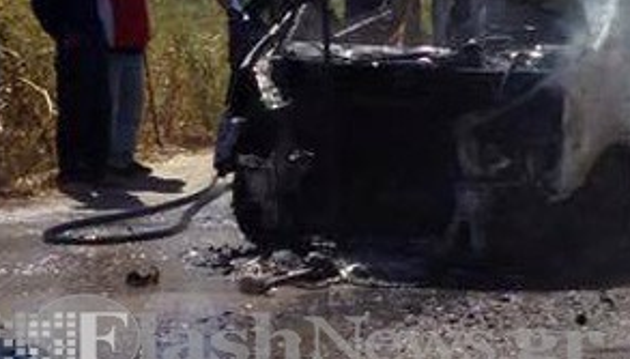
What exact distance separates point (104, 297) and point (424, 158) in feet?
5.08

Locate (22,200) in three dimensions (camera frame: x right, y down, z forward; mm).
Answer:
(-1663, 122, 10900)

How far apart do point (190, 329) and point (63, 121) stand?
3889mm

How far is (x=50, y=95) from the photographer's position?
38.4 feet

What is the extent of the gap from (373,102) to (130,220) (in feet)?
6.57

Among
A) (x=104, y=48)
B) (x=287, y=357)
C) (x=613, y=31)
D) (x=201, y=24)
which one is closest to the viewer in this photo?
(x=287, y=357)

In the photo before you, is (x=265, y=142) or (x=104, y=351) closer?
(x=104, y=351)

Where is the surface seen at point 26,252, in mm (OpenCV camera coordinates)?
(-1397, 354, 9303)

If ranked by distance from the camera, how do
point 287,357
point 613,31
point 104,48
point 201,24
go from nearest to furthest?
point 287,357
point 613,31
point 104,48
point 201,24

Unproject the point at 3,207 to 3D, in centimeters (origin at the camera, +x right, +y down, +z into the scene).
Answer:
(-174, 16, 1068)

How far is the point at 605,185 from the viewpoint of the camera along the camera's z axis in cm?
845

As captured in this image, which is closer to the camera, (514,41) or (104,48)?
(514,41)

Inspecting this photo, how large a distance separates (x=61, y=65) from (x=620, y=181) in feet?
12.5

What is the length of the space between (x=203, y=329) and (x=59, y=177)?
397cm

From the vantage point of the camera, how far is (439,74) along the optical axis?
27.0 ft

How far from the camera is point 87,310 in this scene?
26.0ft

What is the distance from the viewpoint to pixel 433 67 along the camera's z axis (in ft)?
27.1

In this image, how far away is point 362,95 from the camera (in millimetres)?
8520

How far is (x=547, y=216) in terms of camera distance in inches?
320

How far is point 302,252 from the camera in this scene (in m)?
8.54

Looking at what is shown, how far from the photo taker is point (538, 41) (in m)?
8.54

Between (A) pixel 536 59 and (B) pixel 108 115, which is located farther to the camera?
(B) pixel 108 115

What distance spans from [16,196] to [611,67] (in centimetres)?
411
